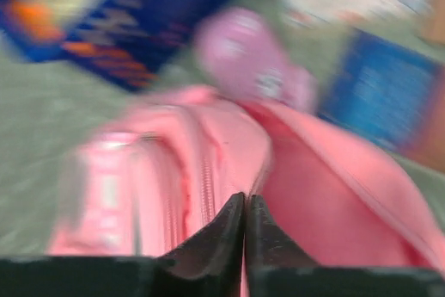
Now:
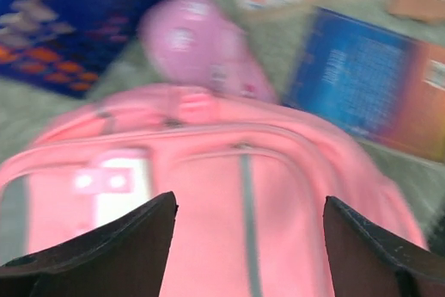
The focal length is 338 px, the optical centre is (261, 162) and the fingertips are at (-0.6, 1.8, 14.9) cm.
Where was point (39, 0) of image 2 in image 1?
[128, 10]
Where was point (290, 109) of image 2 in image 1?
[326, 122]
